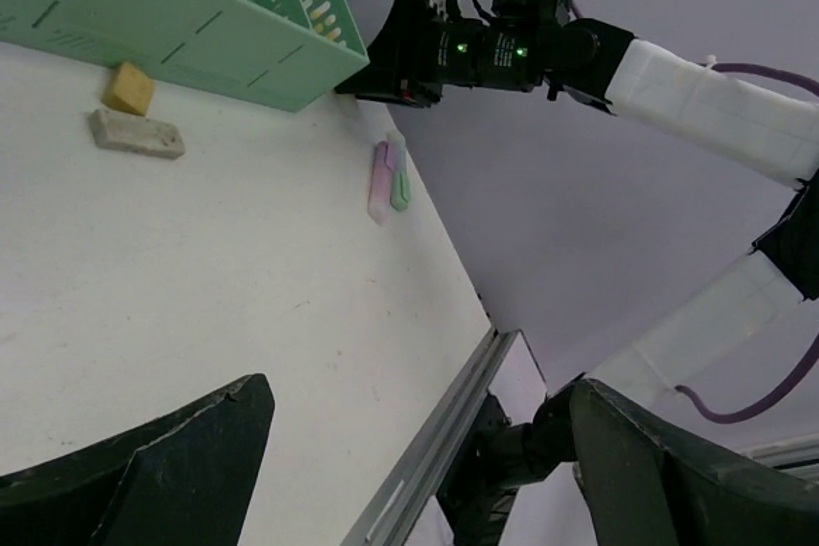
Left or right of the claw is the grey eraser at pixel column 117, row 131?
Answer:
left
Sideways distance, fingertips to the yellow eraser at pixel column 129, row 90 (cm)?
Answer:
left by 18.6 cm
How far forward, along the gripper's axis, is the yellow eraser at pixel column 129, row 90 from the tips of the jaws (cm)?
Answer:
24.0 cm
